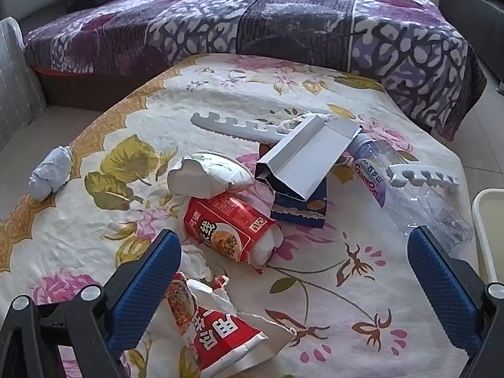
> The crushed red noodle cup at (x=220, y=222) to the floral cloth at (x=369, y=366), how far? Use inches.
7.3
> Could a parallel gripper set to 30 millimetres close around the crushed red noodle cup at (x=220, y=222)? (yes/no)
no
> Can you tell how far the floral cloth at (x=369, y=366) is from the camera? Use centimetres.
18.3
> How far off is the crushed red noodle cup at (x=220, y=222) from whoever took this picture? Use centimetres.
25.6
